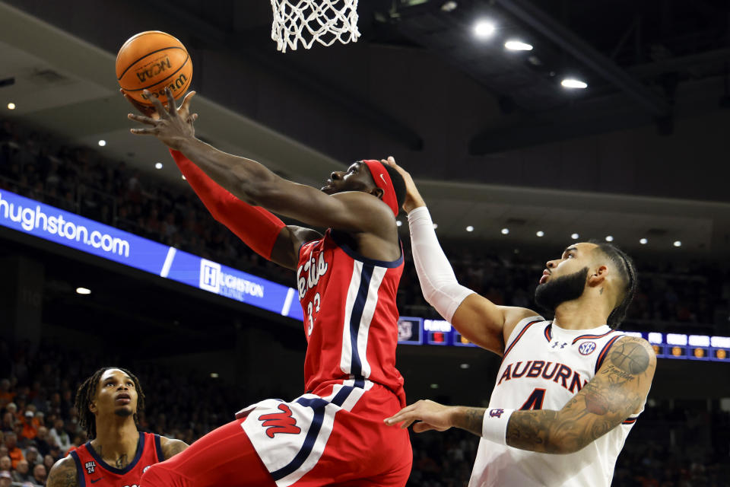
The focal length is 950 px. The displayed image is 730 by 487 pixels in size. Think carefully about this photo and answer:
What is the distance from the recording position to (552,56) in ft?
59.8

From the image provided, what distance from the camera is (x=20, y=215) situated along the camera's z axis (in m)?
15.4

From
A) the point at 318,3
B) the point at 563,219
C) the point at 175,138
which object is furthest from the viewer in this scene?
the point at 563,219

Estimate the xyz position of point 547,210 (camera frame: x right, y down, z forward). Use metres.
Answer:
(4.61, -0.84, 24.16)

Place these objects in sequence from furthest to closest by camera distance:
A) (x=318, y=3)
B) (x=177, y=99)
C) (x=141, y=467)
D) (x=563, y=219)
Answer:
(x=563, y=219)
(x=318, y=3)
(x=141, y=467)
(x=177, y=99)

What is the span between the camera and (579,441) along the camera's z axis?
2867 mm

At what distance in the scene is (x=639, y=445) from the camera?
74.9 ft

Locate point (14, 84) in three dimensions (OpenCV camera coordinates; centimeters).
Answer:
(-653, -296, 1780)

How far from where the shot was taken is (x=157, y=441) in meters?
5.38

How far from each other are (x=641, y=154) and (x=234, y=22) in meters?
10.8

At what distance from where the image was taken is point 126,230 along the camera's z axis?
690 inches

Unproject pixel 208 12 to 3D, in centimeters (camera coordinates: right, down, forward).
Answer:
(-297, -438, 1814)

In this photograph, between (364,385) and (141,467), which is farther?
(141,467)

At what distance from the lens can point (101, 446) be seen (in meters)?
5.34

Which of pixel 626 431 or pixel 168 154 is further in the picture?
pixel 168 154

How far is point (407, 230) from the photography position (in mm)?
24344

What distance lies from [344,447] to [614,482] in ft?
65.5

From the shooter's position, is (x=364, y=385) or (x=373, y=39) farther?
(x=373, y=39)

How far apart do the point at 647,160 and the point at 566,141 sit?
2079 millimetres

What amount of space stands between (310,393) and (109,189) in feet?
53.8

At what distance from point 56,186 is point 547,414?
50.1 ft

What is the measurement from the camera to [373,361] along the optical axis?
11.1ft

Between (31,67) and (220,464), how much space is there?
1554cm
